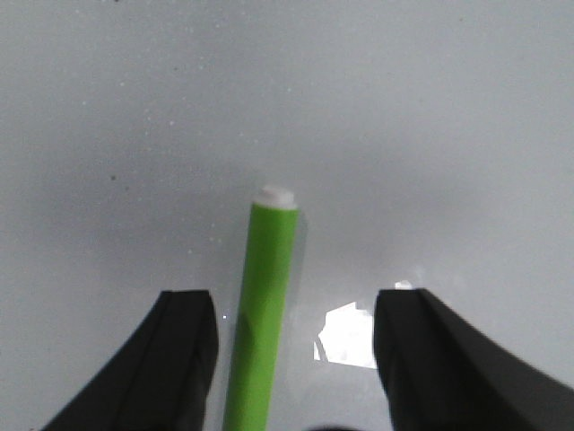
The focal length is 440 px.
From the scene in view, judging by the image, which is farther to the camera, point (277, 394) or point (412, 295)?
point (277, 394)

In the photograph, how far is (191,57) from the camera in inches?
6.26

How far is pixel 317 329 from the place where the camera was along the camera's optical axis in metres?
0.17

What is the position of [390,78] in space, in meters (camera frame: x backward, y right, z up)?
(-0.159, 0.038, 0.045)

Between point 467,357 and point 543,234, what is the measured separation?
0.10 metres

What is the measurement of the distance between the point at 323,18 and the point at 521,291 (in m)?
0.12

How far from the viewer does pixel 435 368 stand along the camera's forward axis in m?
0.09

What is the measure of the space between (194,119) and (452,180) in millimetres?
97

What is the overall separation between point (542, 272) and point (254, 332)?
4.30 inches

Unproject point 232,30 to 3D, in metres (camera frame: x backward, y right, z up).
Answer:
(-0.158, -0.018, 0.062)

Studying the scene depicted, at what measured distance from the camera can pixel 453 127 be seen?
0.527 ft

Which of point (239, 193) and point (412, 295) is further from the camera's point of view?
point (239, 193)

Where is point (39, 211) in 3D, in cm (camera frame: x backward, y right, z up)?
(-16.4, -9.0, -0.2)

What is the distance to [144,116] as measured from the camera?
161 mm

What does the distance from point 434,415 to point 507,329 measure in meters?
0.11

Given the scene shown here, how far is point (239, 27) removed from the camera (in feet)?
0.52

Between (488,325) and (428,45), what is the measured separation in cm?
10.5

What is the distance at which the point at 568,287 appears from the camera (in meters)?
0.17

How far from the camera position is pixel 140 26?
0.16m

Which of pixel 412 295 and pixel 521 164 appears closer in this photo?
pixel 412 295

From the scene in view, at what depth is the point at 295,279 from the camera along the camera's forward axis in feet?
0.55
